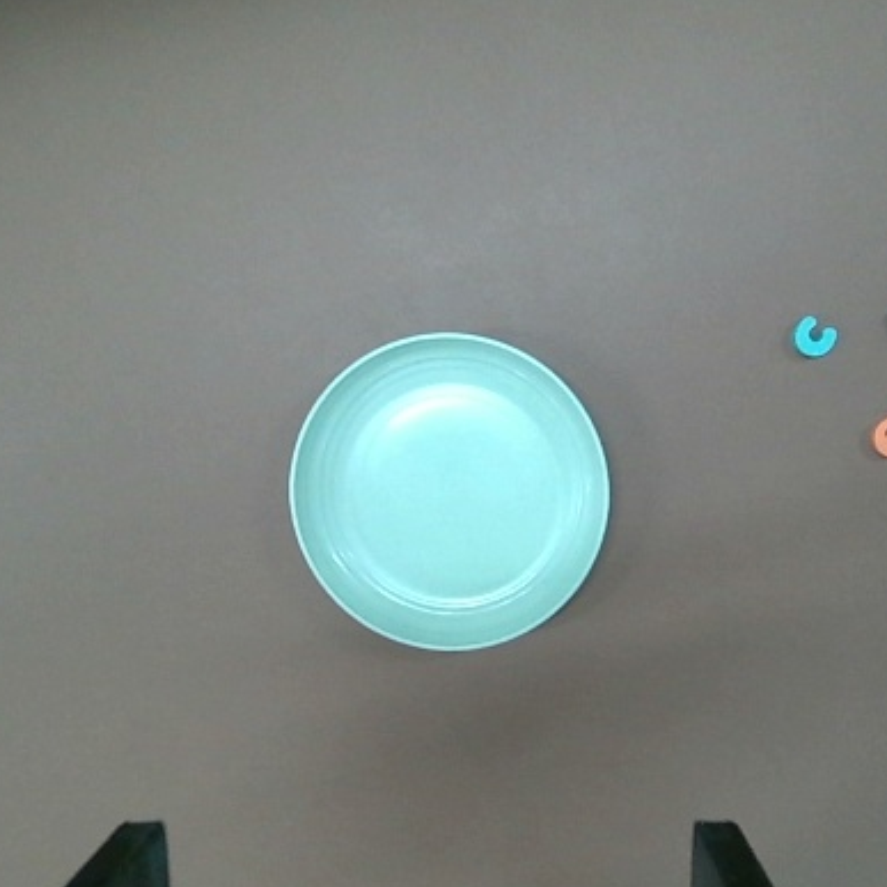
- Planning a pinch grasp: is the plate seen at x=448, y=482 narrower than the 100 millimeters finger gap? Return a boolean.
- False
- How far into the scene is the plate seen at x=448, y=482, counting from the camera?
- 566 millimeters
